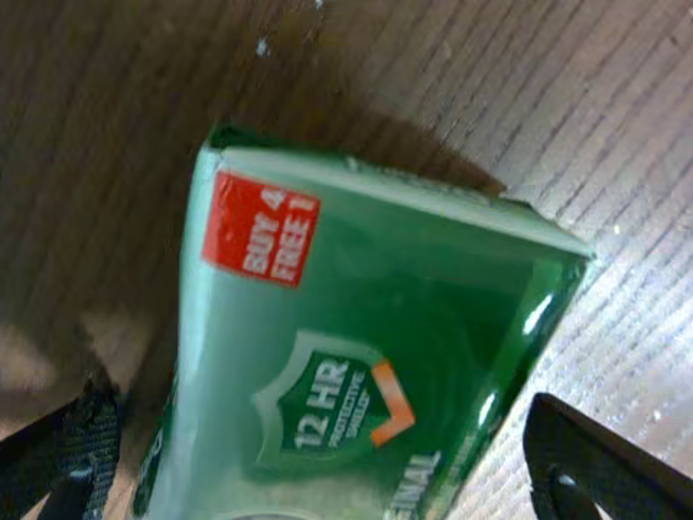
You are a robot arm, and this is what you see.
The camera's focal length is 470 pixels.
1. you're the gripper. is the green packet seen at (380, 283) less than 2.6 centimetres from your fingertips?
no
